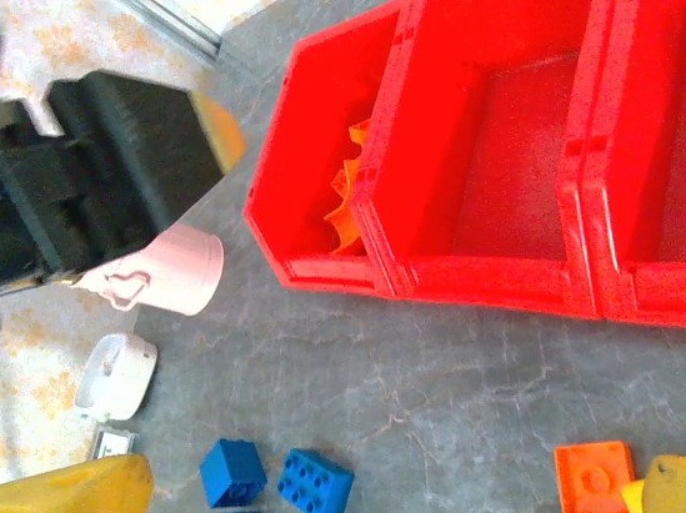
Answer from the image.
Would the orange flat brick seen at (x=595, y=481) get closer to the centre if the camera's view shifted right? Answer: yes
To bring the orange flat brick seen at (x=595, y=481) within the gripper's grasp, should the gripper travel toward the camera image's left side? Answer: no
